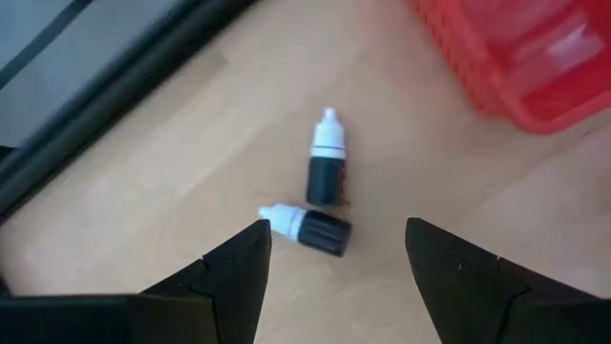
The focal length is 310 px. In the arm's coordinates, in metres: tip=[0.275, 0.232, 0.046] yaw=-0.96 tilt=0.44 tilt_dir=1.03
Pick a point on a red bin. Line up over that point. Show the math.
Red bin: pixel (516, 52)
Spot straight below the gripper: (345, 219)
Offset right in the image ≈ 0.080 m
Offset up in the image ≈ 0.077 m
Image right, in the arm's axes = (cos(yaw), sin(yaw)) = (cos(-0.96), sin(-0.96)) = (0.574, -0.819)
Image up, in the arm's axes = (-sin(yaw), cos(yaw)) = (0.819, 0.574)
Move = offset right × image right + offset up × image up = 0.080 × (0.574, -0.819) + 0.077 × (0.819, 0.574) = (0.109, -0.021) m
Goal = tip + move = (0.275, 0.232) + (0.109, -0.021) = (0.384, 0.211) m
Length of the move = √(0.109² + (-0.021)²) = 0.111 m
Lined up before moving (within 0.02 m)? 0.111 ≥ 0.02, so no
